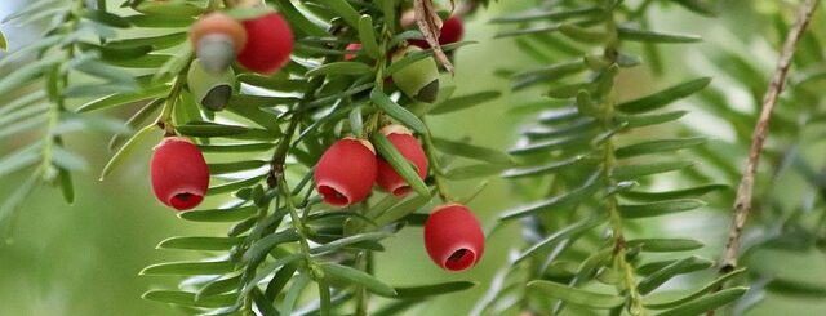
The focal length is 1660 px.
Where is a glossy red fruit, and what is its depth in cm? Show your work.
Position in the image: (180, 173)
Endpoints: (171, 137), (186, 209)
Size in the image = sqrt((186 - 171)**2 + (209 - 137)**2) = 74 px
Physical size ~ 1.1 cm
Depth = focal length * physical size / size in the image = 1660 * 1.1 / 74 = 24.7 cm
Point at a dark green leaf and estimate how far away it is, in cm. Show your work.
Position in the image: (673, 192)
Endpoints: (622, 196), (727, 187)
Size in the image = sqrt((727 - 622)**2 + (196 - 187)**2) = 105 px
Physical size ~ 2.0 cm
Depth = focal length * physical size / size in the image = 1660 * 2.0 / 105 = 31.6 cm
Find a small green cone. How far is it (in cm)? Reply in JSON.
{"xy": [417, 76], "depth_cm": 26.1}
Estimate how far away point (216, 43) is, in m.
0.216
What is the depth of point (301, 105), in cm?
27.3
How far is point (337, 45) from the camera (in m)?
0.272
